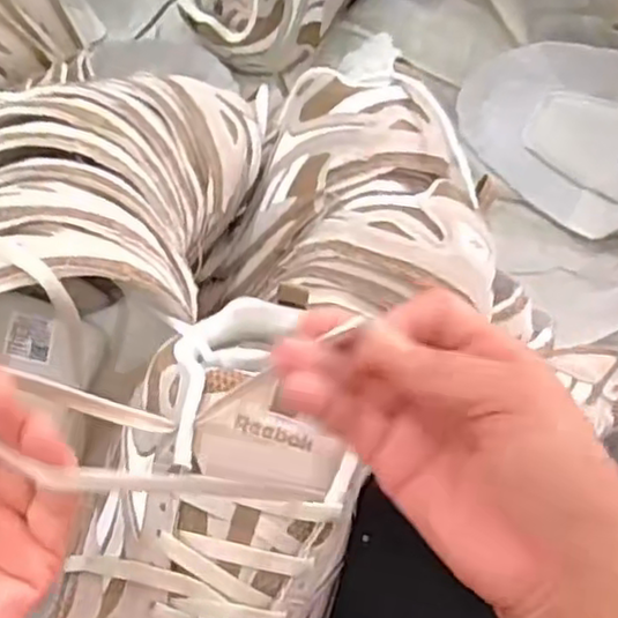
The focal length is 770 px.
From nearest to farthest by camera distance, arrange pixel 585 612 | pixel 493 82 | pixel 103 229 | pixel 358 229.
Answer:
pixel 585 612 < pixel 103 229 < pixel 358 229 < pixel 493 82

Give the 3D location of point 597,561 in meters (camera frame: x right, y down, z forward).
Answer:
(0.087, 0.077, 0.238)

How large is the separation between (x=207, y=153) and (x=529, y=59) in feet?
1.884

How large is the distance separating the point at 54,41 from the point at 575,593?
81.4cm

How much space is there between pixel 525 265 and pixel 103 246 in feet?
2.102

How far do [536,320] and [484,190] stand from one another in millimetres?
166

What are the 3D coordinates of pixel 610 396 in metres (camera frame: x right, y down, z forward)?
(0.237, 0.071, 0.636)

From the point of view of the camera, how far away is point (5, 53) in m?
0.786

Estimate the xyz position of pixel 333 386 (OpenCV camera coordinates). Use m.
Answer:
(0.008, 0.027, 0.274)

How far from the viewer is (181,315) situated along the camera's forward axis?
40.3cm

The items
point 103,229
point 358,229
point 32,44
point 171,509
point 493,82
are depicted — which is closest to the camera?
point 171,509

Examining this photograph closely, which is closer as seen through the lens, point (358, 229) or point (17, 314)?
point (17, 314)

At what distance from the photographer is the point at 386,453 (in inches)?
11.24

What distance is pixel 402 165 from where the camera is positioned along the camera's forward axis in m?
0.528

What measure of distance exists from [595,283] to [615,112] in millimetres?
192

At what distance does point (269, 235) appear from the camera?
542mm

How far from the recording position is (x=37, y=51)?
80.7 cm

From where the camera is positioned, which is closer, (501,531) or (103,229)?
(501,531)

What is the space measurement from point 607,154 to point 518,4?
0.229m

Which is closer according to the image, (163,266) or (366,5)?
(163,266)

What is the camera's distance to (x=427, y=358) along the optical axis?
0.267 meters

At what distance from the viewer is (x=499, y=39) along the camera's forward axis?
1.017 m

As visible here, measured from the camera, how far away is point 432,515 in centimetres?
27.0
